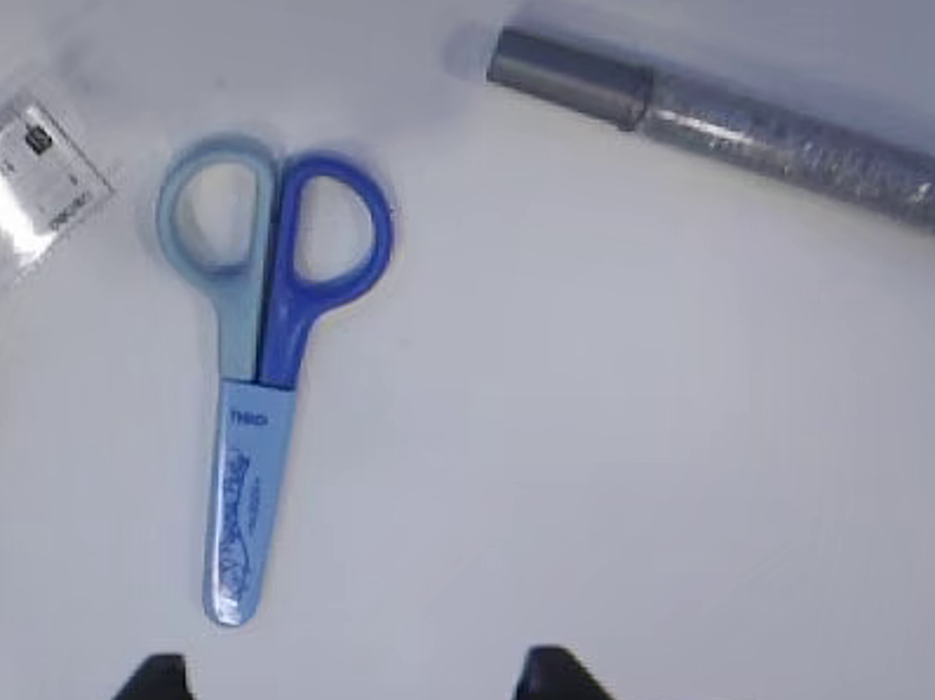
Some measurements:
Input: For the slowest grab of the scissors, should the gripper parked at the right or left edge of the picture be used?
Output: right
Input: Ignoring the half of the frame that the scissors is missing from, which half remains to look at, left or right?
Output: left
